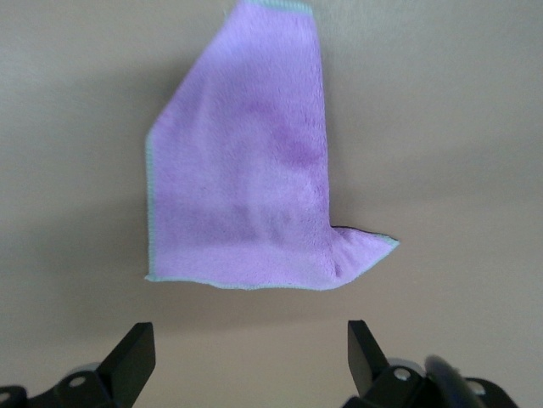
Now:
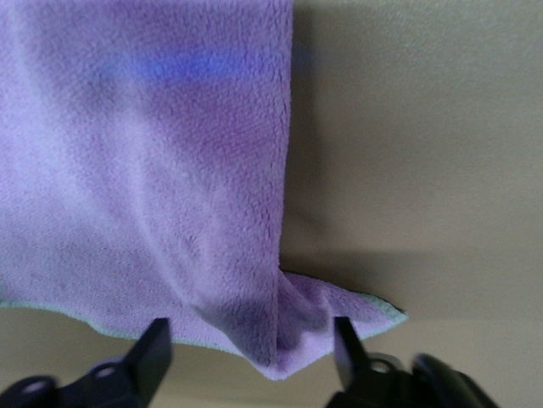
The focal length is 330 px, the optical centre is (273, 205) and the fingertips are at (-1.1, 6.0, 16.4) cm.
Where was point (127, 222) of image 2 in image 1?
[242, 211]
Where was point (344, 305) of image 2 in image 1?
[364, 240]
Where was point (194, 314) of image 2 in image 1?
[277, 265]
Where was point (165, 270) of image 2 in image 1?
[263, 236]
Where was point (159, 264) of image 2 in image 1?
[259, 233]
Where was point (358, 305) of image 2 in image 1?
[372, 239]
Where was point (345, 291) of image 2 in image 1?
[364, 232]
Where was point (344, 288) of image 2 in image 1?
[364, 231]
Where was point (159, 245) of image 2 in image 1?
[264, 219]
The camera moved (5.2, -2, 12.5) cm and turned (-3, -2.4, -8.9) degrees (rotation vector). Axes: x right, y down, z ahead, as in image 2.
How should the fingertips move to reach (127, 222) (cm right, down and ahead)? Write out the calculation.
Same point in image 1: (242, 211)
Lens distortion: small
Corrected for the turn = (242, 211) rotated by (3, 2.4, 8.9) degrees = (257, 190)
Parallax in x = 257 - 127 = 130 px
Pixels from centre = 257 - 273 = -16 px
Depth = (focal length × move right - pixels from centre × move ahead) / parallax = (330 × 5.2 - (-16) × 12.5) / 130 = (1716 - (-200)) / 130 = 1916 / 130 = 14.7 cm
Right of the camera = (x - centre x) × depth / focal length = (127 - 273) × 14.7 / 330 = -6.5 cm
Down from the camera = (y - centre y) × depth / focal length = (222 - 205) × 14.7 / 330 = 0.8 cm
Offset = (right, down, depth) - fingertips = (-6.5, 0.8, 14.7) - (-1.1, 6.0, 16.4) = (-5.4, -5.2, -1.7) cm
Between the fingers? no
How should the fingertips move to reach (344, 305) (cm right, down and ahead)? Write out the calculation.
Same point in image 1: (364, 240)
Lens distortion: small
Corrected for the turn = (364, 240) rotated by (3, 2.4, 8.9) degrees = (373, 238)
Parallax in y = 238 - 305 = -67 px
Pixels from centre = 238 - 205 = 33 px
Depth = (focal length × move down - pixels from centre × move ahead) / parallax = (330 × (-2) - 33 × 12.5) / (-67) = (-660 - 412.5) / (-67) = -1072.5 / (-67) = 16.0 cm
Right of the camera = (x - centre x) × depth / focal length = (344 - 273) × 16.0 / 330 = 3.4 cm
Down from the camera = (y - centre y) × depth / focal length = (305 - 205) × 16.0 / 330 = 4.8 cm
Offset = (right, down, depth) - fingertips = (3.4, 4.8, 16.0) - (-1.1, 6.0, 16.4) = (4.5, -1.2, -0.4) cm
Between the fingers? maybe
